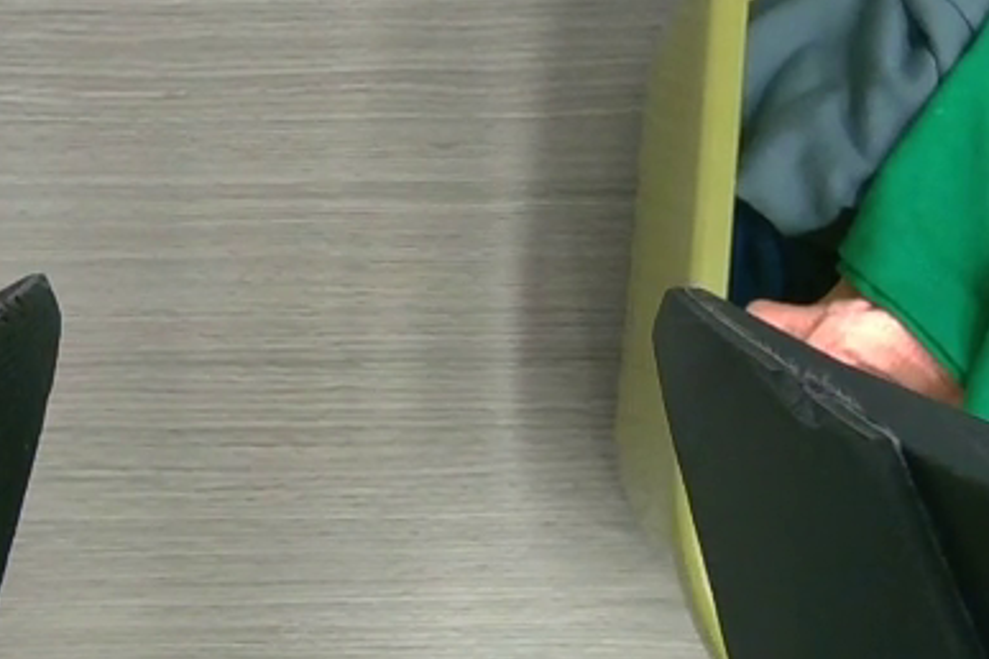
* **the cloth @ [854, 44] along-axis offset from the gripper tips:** 15.6 centimeters.
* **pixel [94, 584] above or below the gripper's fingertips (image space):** Below.
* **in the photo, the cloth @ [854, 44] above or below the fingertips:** Above.
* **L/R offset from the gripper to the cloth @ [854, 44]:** 15.4 centimeters to the right.
